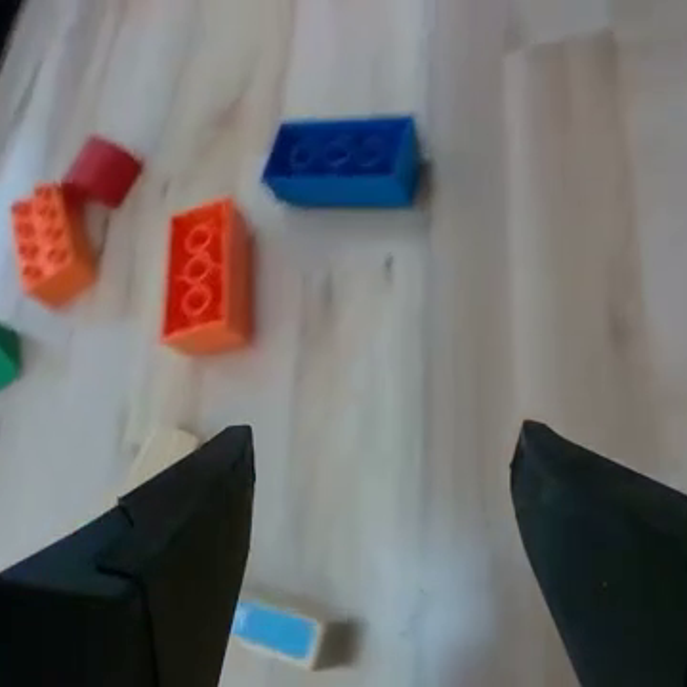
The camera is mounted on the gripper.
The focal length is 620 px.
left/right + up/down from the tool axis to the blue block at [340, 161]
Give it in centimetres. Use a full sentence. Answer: Depth aside, aligning with the blue block at [340, 161] needs a move of 0.3 cm to the left and 4.1 cm up.
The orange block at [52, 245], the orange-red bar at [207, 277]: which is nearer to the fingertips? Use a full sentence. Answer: Of the orange block at [52, 245] and the orange-red bar at [207, 277], the fingers are closer to the orange-red bar.
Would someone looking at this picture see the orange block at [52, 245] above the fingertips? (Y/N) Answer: Y.
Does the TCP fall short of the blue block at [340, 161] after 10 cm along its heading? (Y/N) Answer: Y
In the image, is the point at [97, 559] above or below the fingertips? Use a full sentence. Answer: The point at [97, 559] appears below the fingertips in the image.
